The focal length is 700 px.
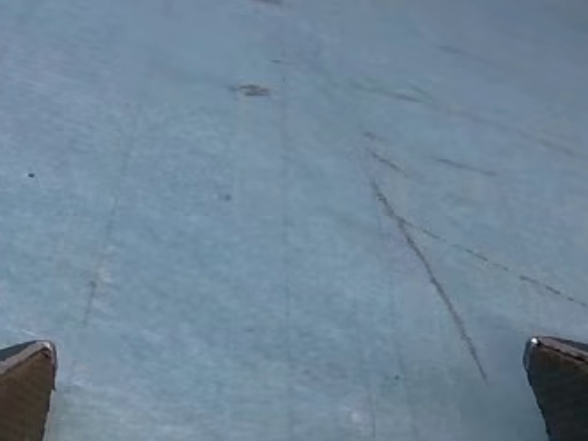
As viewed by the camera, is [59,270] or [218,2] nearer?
[59,270]

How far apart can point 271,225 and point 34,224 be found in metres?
0.055

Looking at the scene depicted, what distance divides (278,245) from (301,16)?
0.136 meters

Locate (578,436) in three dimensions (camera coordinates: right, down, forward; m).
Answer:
(0.039, 0.030, 0.095)

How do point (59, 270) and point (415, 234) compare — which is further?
point (415, 234)

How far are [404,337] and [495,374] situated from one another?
2.2 centimetres

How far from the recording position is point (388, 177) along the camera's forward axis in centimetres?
20.2

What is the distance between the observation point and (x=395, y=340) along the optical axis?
0.150 meters

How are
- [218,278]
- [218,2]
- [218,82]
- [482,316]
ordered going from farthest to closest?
[218,2] > [218,82] > [482,316] > [218,278]

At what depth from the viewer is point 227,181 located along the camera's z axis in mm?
172

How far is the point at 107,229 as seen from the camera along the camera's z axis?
144 mm

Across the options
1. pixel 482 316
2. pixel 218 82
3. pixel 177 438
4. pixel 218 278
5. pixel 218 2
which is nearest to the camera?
pixel 177 438

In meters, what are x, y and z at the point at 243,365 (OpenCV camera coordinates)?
(-0.010, 0.028, 0.130)

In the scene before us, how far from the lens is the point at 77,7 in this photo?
0.696 feet

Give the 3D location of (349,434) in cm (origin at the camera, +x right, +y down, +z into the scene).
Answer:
(1.0, 4.0, 12.6)

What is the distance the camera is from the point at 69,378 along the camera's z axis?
4.44 inches

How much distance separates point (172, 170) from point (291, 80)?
73 millimetres

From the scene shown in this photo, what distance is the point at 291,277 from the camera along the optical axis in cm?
15.4

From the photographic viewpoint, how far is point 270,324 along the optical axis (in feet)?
0.460

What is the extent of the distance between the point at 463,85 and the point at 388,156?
0.268 ft

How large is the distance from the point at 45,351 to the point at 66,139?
7.8 cm

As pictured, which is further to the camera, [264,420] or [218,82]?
[218,82]

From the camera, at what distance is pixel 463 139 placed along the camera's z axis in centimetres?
24.1
